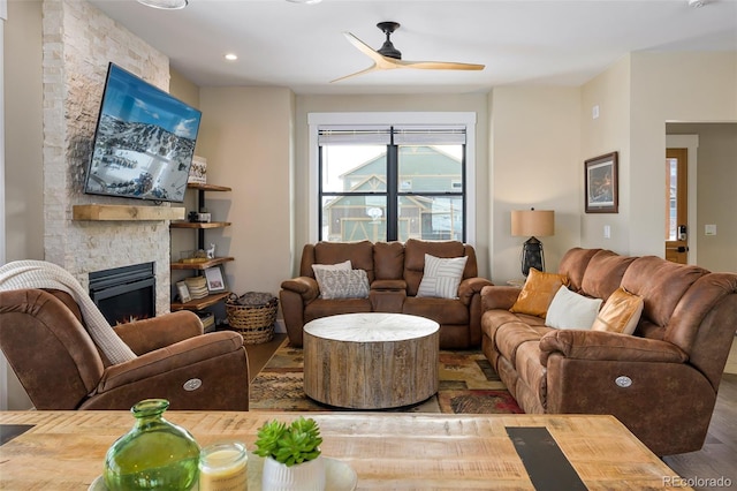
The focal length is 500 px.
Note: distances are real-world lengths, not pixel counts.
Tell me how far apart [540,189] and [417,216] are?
1397 millimetres

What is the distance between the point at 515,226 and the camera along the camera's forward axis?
5.06 meters

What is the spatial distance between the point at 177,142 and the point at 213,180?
1.42 metres

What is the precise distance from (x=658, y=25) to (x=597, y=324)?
7.64ft

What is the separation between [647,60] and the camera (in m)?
4.27

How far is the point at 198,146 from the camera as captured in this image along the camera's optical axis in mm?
5438

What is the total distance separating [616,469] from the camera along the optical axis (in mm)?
1044

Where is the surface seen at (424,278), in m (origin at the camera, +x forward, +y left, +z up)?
(5.13, -0.57, -0.34)

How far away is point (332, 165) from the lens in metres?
5.92

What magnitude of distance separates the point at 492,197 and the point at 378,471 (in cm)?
475

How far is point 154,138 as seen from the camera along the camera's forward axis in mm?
3732

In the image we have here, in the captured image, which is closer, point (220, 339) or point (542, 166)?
point (220, 339)

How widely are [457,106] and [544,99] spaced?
93 cm

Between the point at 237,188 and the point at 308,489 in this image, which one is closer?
the point at 308,489

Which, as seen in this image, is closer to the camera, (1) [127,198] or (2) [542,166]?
(1) [127,198]

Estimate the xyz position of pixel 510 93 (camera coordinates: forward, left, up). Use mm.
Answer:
(5410, -1532, 1632)

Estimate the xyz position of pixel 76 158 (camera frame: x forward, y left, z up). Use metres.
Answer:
(3.19, 1.85, 0.55)

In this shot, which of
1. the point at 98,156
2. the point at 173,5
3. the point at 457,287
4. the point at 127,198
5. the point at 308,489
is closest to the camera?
the point at 308,489

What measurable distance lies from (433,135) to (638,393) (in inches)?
153

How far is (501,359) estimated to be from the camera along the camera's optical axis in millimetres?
3607

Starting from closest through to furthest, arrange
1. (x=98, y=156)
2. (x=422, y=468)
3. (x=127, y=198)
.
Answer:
(x=422, y=468) < (x=98, y=156) < (x=127, y=198)

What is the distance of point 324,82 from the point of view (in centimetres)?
524

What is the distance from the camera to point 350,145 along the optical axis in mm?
5824
